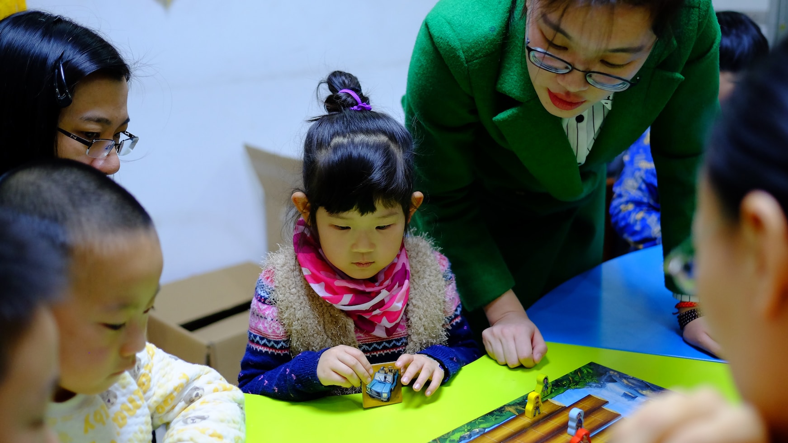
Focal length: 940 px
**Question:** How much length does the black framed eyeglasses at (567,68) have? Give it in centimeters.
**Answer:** ~14.5 cm

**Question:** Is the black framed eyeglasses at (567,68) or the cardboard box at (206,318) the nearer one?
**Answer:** The black framed eyeglasses

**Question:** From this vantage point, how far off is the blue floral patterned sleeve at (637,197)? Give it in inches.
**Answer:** ~78.7 in

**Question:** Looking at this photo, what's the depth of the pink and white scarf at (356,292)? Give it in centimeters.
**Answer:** ~133.7 cm

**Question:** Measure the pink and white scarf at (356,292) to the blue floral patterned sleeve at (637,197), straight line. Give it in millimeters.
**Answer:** ~873 mm

